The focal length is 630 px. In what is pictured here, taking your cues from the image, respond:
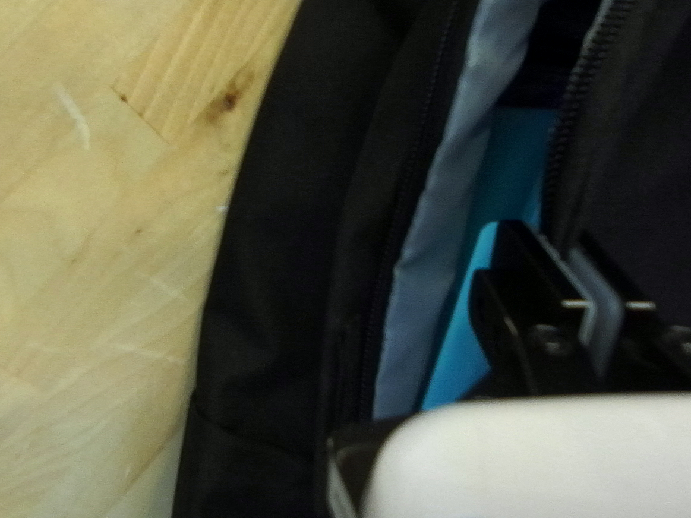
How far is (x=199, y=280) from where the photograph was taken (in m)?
0.237

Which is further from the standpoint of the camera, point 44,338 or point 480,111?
point 44,338

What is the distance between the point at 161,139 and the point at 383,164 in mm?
77

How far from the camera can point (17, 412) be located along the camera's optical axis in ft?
0.694

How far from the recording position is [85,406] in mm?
226

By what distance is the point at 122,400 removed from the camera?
0.234 meters

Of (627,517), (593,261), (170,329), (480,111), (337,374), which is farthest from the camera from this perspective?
(170,329)

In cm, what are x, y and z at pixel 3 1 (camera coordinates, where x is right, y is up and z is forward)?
(-9.8, 7.4, 17.2)

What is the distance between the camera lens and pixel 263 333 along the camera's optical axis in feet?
0.758

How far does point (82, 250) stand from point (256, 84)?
0.085 meters

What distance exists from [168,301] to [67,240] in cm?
4.5

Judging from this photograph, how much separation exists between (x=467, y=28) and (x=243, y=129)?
3.56 inches

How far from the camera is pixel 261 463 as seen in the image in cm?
24.0

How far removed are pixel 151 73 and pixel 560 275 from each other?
144mm

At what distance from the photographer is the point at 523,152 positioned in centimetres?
19.8

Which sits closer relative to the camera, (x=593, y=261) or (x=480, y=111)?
(x=593, y=261)

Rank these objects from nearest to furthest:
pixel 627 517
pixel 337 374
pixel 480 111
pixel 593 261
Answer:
pixel 627 517 → pixel 593 261 → pixel 480 111 → pixel 337 374

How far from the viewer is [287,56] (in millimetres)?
223

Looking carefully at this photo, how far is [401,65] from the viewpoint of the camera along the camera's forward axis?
20.5cm

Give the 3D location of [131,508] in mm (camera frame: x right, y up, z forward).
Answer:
(-88, -103, 252)

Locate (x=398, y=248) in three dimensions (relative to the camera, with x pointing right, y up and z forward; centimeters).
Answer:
(1.6, 0.3, 18.7)

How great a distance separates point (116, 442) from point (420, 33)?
186 mm

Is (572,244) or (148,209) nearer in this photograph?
(572,244)
